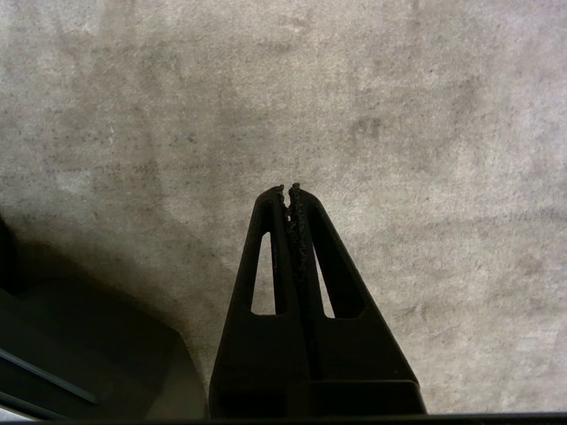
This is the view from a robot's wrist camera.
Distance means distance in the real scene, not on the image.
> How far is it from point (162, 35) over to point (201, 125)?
about 9.3 centimetres
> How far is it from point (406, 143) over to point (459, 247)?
about 15.1 centimetres
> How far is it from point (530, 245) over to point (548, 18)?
about 25.1 centimetres
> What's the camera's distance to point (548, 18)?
about 39.1 centimetres
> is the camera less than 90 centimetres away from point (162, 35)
yes
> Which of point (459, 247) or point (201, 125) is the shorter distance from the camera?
point (201, 125)
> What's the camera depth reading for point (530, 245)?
about 48.9 centimetres
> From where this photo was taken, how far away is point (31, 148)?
about 39.4 centimetres
